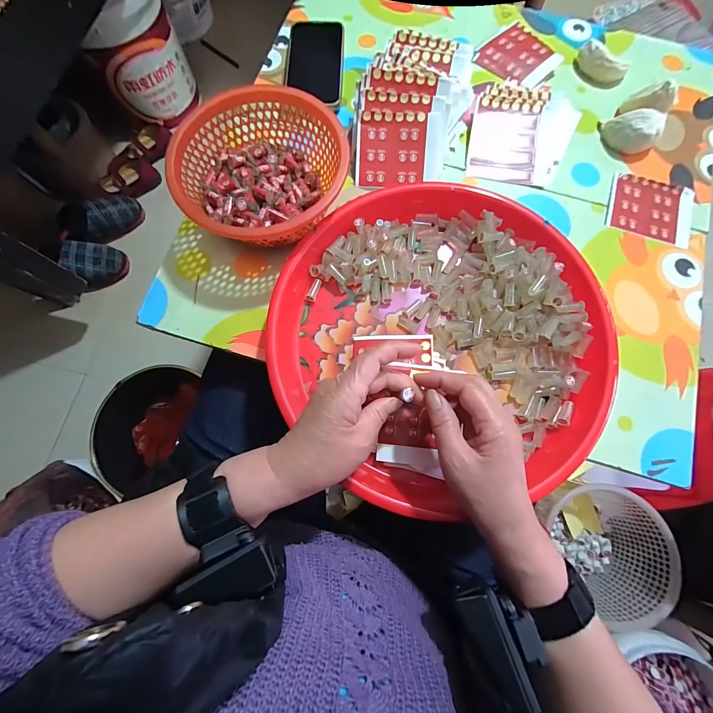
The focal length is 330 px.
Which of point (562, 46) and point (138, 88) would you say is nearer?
point (562, 46)

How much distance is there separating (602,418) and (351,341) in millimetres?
246

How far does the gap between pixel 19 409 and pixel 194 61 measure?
4.360 feet

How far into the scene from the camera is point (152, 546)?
223 mm

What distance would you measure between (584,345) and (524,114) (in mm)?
300

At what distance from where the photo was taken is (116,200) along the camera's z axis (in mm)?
951

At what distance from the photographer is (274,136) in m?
0.384

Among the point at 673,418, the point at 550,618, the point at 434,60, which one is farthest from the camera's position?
the point at 434,60

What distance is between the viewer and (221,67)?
127.4 centimetres

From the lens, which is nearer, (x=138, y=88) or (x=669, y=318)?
(x=669, y=318)

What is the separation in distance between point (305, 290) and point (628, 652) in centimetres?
79.8

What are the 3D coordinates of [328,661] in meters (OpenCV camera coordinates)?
(-0.016, 0.178, 0.191)

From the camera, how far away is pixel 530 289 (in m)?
0.332

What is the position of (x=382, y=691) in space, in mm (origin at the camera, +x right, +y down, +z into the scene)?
(15, 192, 187)

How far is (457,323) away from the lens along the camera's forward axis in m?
0.342

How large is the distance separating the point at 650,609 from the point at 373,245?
0.786 metres

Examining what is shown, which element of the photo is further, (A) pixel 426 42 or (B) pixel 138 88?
(B) pixel 138 88

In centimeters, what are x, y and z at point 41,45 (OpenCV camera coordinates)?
(-57.8, -57.1, 60.0)

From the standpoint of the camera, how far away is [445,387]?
25.9 cm

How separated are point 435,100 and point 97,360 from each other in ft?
3.467

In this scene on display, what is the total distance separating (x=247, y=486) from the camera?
0.751 ft

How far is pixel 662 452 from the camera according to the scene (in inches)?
12.91

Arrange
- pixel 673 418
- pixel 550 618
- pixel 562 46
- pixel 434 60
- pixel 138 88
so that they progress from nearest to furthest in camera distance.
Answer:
pixel 550 618
pixel 673 418
pixel 434 60
pixel 562 46
pixel 138 88
